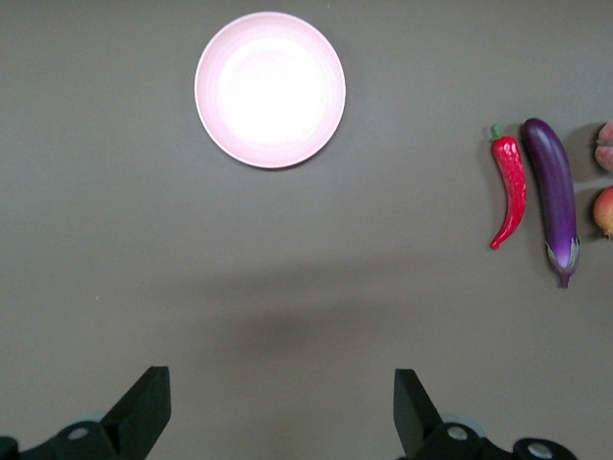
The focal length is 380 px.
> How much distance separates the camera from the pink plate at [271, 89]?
514 mm
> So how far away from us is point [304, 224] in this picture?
543 mm
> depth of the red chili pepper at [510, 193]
537 mm
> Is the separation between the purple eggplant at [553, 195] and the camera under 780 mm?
yep
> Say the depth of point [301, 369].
567 mm
